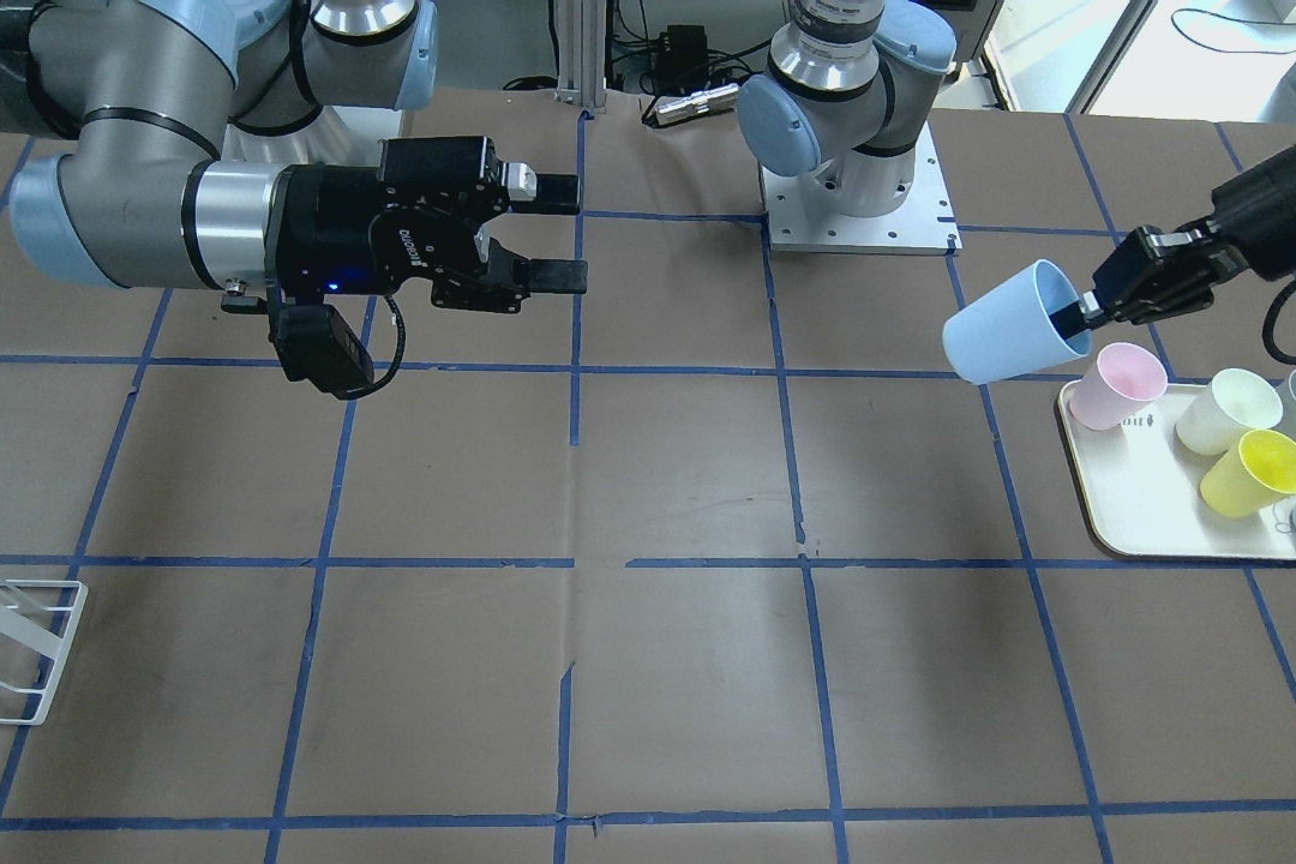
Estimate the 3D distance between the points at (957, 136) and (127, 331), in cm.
112.2
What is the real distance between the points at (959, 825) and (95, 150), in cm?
82.6
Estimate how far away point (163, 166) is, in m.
0.475
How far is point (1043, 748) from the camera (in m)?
0.783
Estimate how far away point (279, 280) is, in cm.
46.5
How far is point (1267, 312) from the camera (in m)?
1.053
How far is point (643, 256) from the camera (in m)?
1.059
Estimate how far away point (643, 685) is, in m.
0.796
